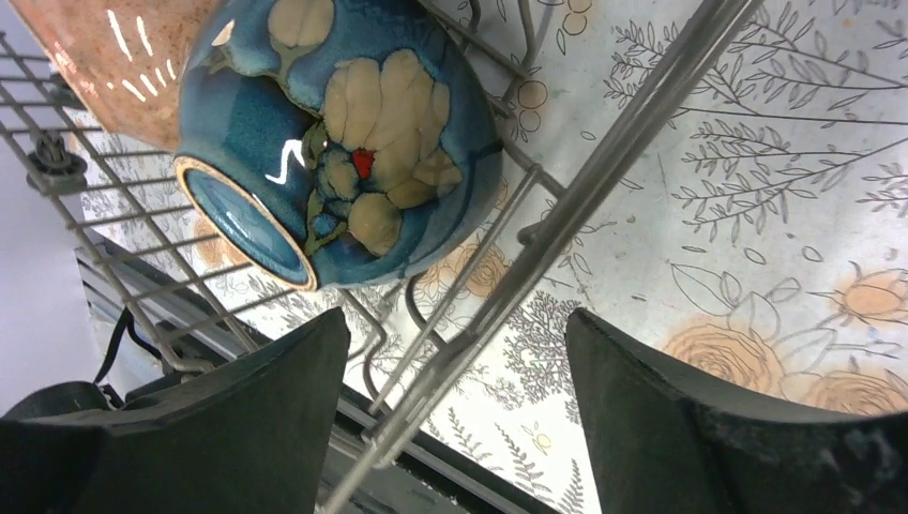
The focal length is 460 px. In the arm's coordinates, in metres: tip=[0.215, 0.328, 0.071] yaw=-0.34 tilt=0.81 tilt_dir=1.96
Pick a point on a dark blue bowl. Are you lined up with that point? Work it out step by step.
Dark blue bowl: at (338, 154)
Where the gripper would land if lowered straight down: (546, 264)
Error right in the image ≈ -0.026 m
Error up in the image ≈ 0.052 m
Image right, in the arm's axes = (cos(yaw), sin(yaw)) = (cos(-0.34), sin(-0.34)) = (0.943, -0.333)
Image up, in the arm's axes = (-sin(yaw), cos(yaw)) = (0.333, 0.943)
Move = error right × image right + error up × image up = -0.026 × (0.943, -0.333) + 0.052 × (0.333, 0.943) = (-0.007, 0.058) m
Target = tip + move = (0.215, 0.328) + (-0.007, 0.058) = (0.208, 0.386) m
Length of the move = √((-0.007)² + 0.058²) = 0.058 m
Lined up (within 0.02 m)? 0.058 ≥ 0.02, so no
